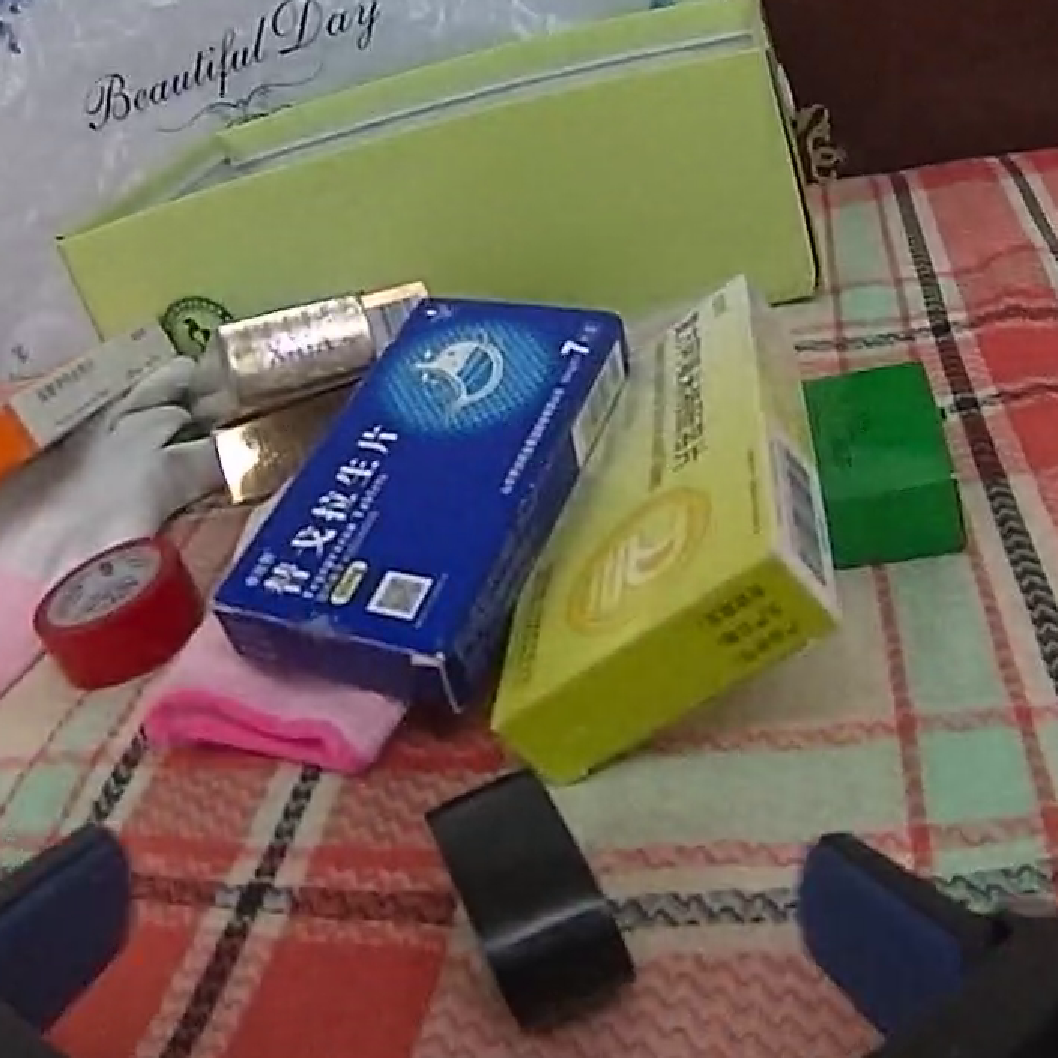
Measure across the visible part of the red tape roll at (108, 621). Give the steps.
Real span ≈ 4.4 cm
Edges: (53, 658), (188, 571)
Apparent span = sqrt((188 - 53)^2 + (658 - 571)^2) = 161 px
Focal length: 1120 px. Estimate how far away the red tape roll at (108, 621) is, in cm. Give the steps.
Depth = focal length * real span / apparent span = 1120 * 4.4 / 161 = 30.6 cm
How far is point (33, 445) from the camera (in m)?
0.328
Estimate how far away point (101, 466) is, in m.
0.358
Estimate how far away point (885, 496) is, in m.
0.229
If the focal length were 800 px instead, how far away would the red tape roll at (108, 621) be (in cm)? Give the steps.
Depth = focal length * real span / apparent span = 800 * 4.4 / 161 = 21.9 cm
